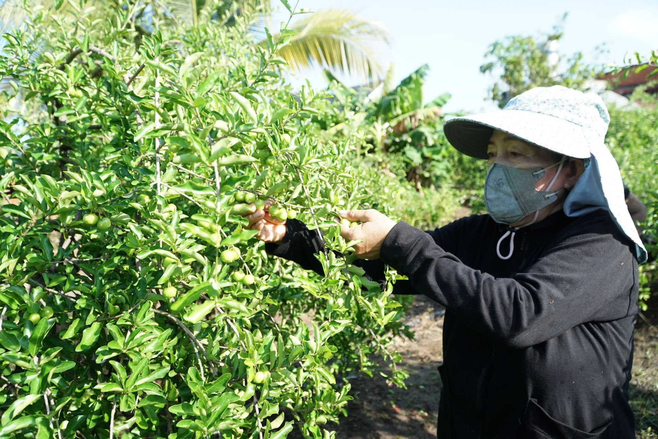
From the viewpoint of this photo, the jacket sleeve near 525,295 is 107.9 centimeters away.
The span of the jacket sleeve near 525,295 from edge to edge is 18.1 centimeters.
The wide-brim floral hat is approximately 24.2 centimeters in width.
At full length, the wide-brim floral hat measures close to 46.4 centimeters.
